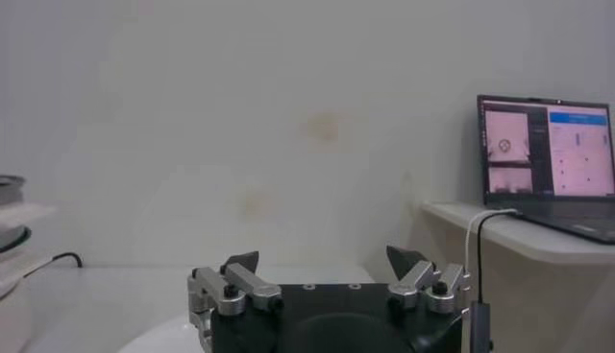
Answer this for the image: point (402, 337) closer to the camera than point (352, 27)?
Yes

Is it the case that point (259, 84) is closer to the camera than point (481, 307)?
No

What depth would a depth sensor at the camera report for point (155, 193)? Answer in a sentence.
Its depth is about 0.677 m.

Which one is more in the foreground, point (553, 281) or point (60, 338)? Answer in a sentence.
That's point (60, 338).

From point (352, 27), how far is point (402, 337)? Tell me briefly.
About 0.699 m, straight-line.

